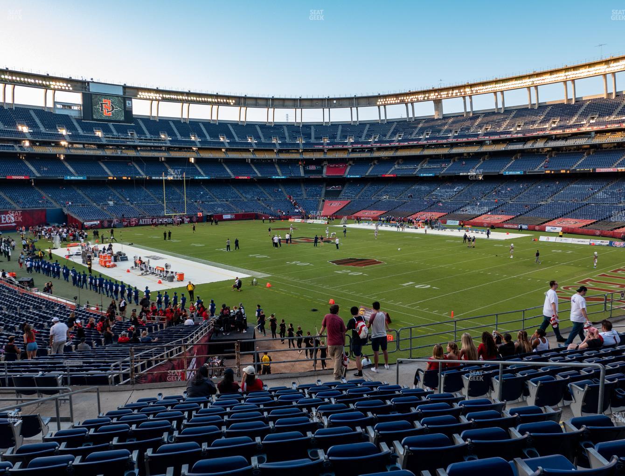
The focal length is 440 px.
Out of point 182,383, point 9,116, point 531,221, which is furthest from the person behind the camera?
point 9,116

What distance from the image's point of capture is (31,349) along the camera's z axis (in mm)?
12344

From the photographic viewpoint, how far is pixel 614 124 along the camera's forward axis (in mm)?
61812

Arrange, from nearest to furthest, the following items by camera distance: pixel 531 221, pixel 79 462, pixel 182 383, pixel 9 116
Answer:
pixel 79 462 → pixel 182 383 → pixel 531 221 → pixel 9 116

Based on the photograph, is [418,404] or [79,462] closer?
[79,462]

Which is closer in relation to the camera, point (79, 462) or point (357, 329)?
point (79, 462)

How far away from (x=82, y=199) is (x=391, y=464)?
76.0m

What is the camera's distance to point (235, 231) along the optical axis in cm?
6059

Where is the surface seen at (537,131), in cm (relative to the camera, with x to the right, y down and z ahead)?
(3615, -1704, 7062)

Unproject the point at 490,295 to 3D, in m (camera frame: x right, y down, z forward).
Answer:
(10.09, 3.24, 24.94)

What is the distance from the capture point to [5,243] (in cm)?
4003

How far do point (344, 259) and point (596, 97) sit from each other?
59.9 m

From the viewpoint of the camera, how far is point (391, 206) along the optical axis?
3088 inches

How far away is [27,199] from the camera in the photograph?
64312mm

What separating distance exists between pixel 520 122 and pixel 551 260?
1889 inches

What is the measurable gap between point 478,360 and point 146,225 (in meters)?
68.1

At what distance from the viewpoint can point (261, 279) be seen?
3078 cm

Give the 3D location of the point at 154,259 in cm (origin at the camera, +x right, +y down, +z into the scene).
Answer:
(-1334, 179, 3716)

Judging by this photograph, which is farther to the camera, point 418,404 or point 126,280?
point 126,280

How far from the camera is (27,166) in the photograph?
68.4 m

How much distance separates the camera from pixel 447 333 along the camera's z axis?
19.6m

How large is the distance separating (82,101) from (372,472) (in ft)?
282

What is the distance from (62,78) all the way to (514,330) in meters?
78.9
